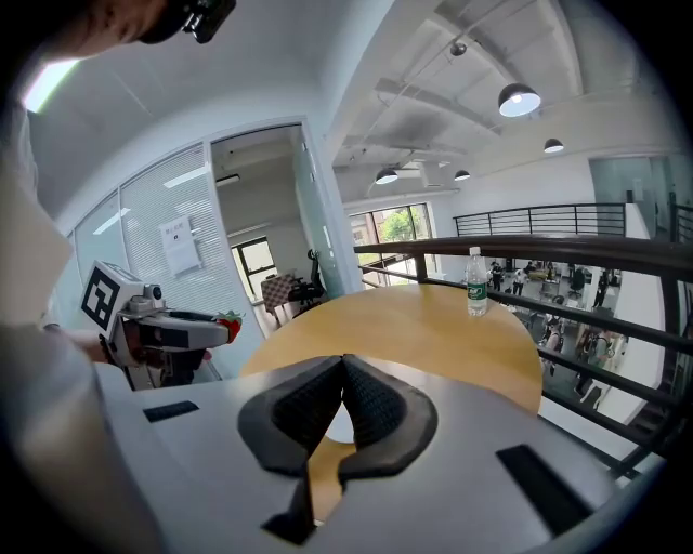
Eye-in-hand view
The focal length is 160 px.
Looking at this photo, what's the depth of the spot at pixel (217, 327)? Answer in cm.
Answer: 14.9 centimetres.
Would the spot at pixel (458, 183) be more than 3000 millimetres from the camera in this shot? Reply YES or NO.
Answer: YES.
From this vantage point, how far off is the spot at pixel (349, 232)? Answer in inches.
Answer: 58.8 inches.
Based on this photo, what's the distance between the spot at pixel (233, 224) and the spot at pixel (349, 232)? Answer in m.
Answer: 3.454 metres.
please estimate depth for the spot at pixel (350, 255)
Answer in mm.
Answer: 1525 millimetres.
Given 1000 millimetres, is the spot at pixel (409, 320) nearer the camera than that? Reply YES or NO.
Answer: YES.
